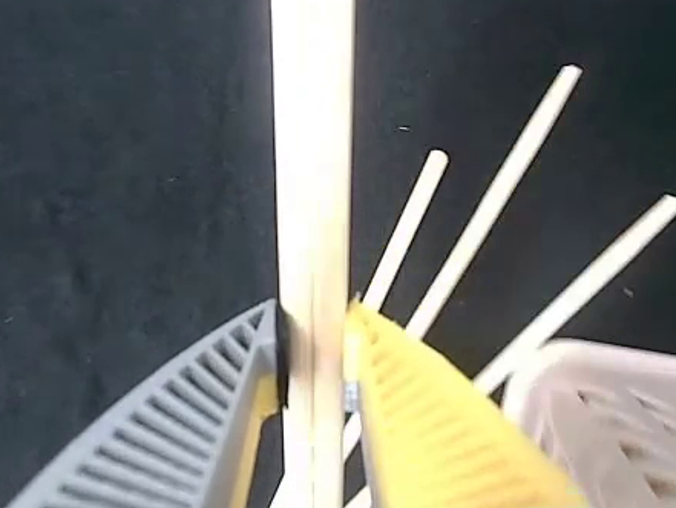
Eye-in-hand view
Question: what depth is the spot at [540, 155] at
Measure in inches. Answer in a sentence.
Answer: The camera sees the spot at [540, 155] at a depth of 8.9 inches.

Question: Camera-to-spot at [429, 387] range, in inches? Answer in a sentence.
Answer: The distance from the camera to the spot at [429, 387] is 4.3 inches.

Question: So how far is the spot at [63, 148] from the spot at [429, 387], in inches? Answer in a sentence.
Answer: The distance of the spot at [63, 148] from the spot at [429, 387] is about 6.5 inches.

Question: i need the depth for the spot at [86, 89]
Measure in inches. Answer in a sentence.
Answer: The distance from the camera to the spot at [86, 89] comes out to 8.7 inches.

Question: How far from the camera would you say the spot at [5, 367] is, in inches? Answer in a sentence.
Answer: The spot at [5, 367] appears at a camera distance of 9.6 inches.

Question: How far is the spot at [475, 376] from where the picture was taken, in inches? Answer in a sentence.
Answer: The spot at [475, 376] appears at a camera distance of 9.6 inches.

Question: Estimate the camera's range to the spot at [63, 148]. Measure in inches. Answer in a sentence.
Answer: In this image, the depth of the spot at [63, 148] is roughly 8.8 inches.

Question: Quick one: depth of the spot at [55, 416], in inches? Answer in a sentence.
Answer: Along the camera's viewing axis, the spot at [55, 416] is 9.8 inches out.

